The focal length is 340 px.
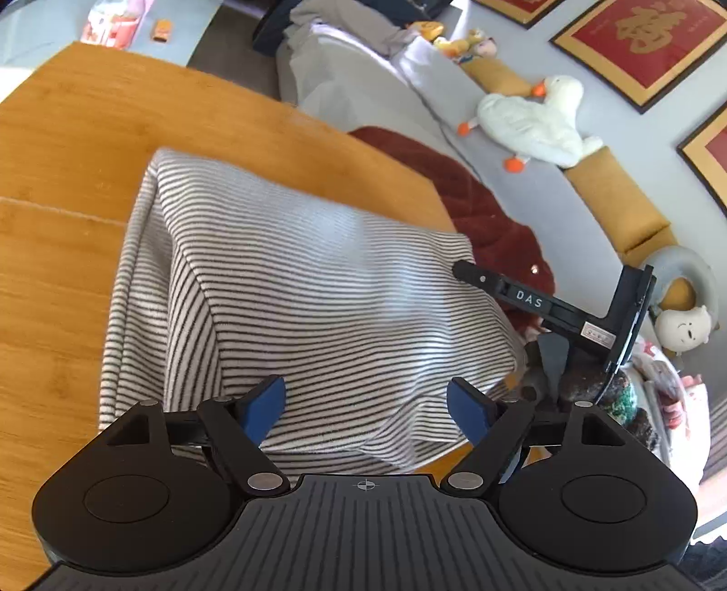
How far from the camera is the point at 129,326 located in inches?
4.95

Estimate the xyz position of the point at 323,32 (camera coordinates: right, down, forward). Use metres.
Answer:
(-0.195, -1.263, 1.229)

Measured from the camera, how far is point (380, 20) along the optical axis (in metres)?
1.600

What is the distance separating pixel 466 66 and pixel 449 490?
193.7 centimetres

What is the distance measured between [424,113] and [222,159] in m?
1.302

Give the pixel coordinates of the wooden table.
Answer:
(64, 191)

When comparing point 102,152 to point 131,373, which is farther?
point 102,152

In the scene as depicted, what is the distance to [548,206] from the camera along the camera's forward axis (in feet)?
3.312

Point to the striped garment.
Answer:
(291, 291)

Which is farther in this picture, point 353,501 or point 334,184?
point 334,184

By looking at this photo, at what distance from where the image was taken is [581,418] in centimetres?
7.7

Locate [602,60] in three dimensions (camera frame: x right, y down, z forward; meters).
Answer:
(1.090, -1.104, 0.967)

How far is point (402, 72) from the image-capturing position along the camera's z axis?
1.617 m

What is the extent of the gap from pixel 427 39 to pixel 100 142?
2297mm

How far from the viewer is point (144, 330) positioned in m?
0.129

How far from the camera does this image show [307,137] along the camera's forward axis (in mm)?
365

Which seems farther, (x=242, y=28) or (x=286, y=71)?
(x=242, y=28)

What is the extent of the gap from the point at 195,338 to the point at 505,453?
119 millimetres

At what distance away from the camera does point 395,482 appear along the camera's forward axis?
6.1 centimetres
